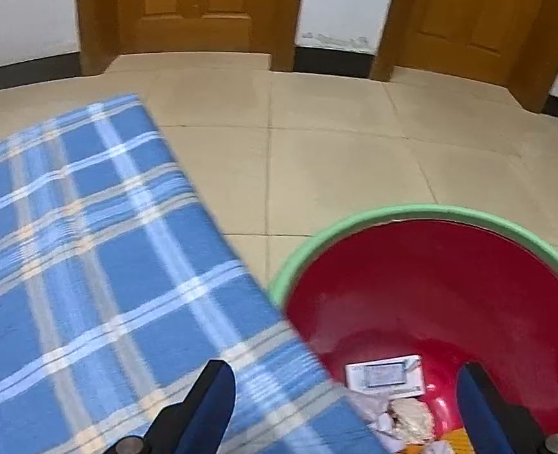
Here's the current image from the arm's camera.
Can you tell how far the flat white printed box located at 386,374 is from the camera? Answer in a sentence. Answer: The distance between the lens and the flat white printed box located at 386,374 is 42.4 cm.
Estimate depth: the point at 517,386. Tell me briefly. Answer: The depth at the point at 517,386 is 29.5 cm.
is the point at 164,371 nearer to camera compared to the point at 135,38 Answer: Yes
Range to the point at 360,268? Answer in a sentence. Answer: From the viewpoint of this photo, the point at 360,268 is 32.9 cm away.
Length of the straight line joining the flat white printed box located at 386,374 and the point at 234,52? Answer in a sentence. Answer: Going straight from the flat white printed box located at 386,374 to the point at 234,52 covers 173.8 cm.
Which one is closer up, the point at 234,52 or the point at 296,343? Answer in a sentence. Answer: From the camera's viewpoint, the closer of the point at 234,52 and the point at 296,343 is the point at 296,343.
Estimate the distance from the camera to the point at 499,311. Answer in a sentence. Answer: The estimated depth of the point at 499,311 from the camera is 31.8 cm.
